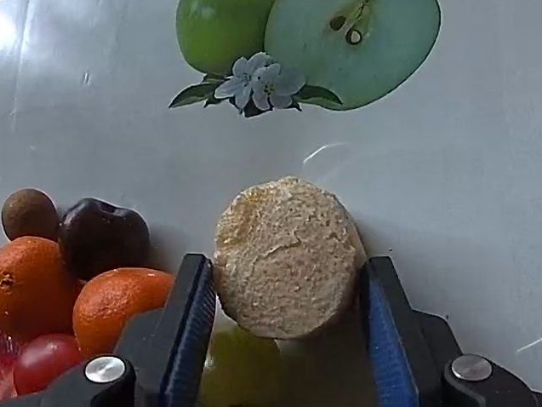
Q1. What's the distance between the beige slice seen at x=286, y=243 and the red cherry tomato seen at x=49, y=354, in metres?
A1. Approx. 0.080 metres

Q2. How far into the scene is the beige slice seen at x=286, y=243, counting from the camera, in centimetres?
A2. Approx. 11.7 centimetres

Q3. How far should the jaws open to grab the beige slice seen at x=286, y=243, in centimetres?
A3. Approx. 3.4 centimetres

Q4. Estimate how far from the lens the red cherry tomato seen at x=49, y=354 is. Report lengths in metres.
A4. Approx. 0.131 metres

